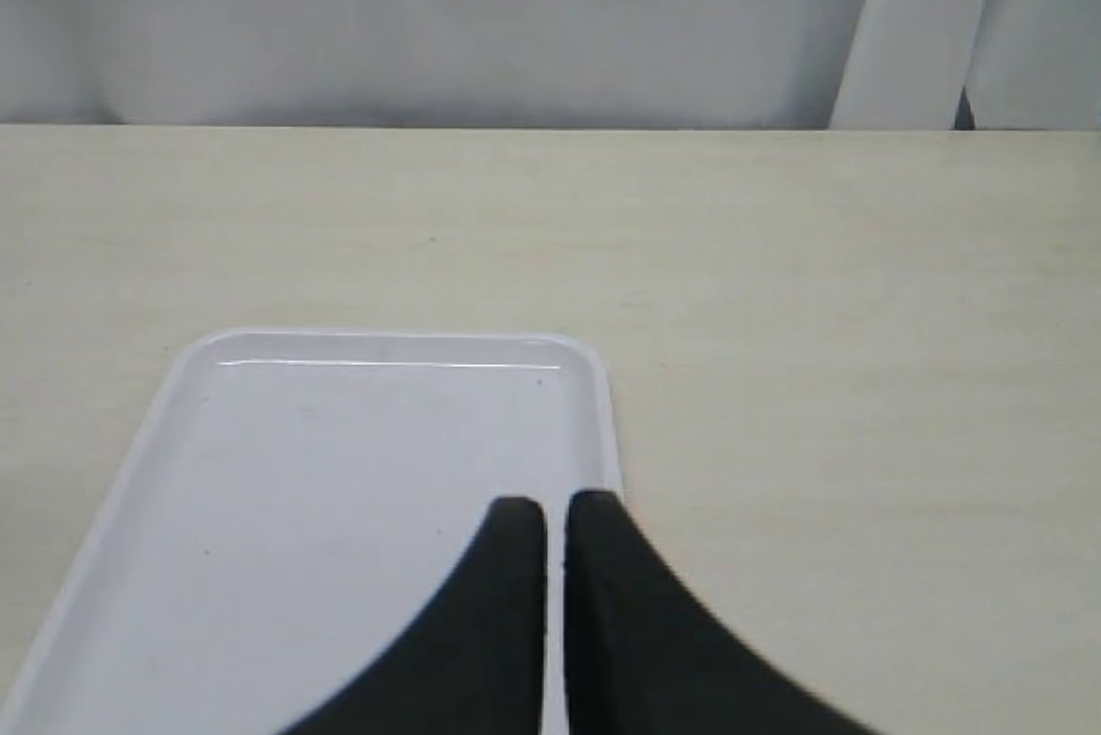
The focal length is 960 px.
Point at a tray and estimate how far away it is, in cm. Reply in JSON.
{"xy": [312, 474], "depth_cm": 37.8}
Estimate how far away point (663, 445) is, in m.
0.393
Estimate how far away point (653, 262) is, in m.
0.509
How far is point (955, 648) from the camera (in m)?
0.321
